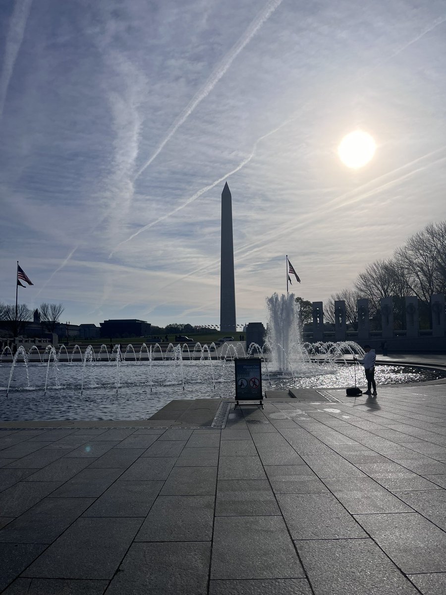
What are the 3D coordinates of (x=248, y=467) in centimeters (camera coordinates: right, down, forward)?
(35, 234, 647)

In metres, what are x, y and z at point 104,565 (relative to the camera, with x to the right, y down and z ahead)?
(-0.93, 2.11, 3.69)

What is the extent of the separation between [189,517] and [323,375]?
63.7ft

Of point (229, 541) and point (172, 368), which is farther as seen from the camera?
point (172, 368)

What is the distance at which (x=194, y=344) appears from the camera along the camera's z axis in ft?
203

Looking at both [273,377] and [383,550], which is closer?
[383,550]

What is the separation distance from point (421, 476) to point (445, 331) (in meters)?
43.9

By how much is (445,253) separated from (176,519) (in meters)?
52.4

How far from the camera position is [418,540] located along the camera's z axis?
13.4 feet

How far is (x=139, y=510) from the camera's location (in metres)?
4.87

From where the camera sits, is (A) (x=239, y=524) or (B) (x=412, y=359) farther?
(B) (x=412, y=359)

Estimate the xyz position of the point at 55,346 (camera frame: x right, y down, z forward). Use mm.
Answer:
(-22935, 6674, 64125)

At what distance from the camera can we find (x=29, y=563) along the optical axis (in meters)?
3.74

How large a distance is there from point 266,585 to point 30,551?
203 centimetres

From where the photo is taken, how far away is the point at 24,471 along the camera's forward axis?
640 cm

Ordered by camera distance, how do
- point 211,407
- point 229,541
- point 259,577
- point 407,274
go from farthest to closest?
1. point 407,274
2. point 211,407
3. point 229,541
4. point 259,577

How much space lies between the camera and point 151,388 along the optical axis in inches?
718

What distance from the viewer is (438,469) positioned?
6215mm

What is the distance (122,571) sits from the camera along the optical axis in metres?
3.59

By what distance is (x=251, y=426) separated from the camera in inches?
380

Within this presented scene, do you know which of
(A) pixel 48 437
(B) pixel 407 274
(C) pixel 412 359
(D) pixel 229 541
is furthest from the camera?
(B) pixel 407 274

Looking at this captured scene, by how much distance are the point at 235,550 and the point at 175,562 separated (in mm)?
518

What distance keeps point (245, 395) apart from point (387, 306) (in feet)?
130
